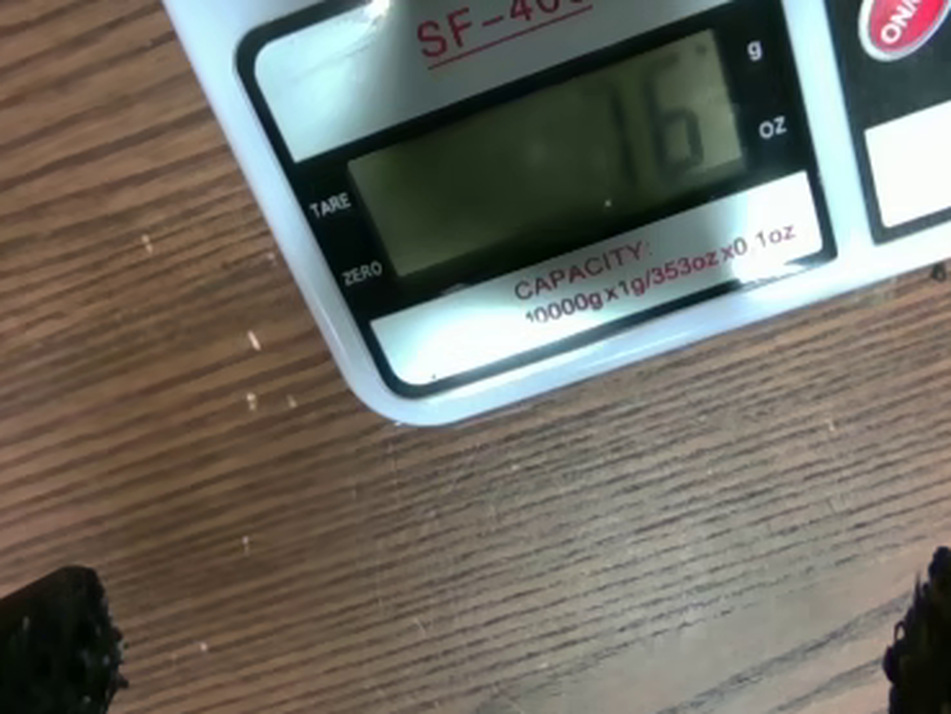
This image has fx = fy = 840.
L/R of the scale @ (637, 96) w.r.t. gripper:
right
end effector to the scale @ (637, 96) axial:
0.04 m
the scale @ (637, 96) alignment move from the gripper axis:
right by 0.02 m / up by 0.05 m
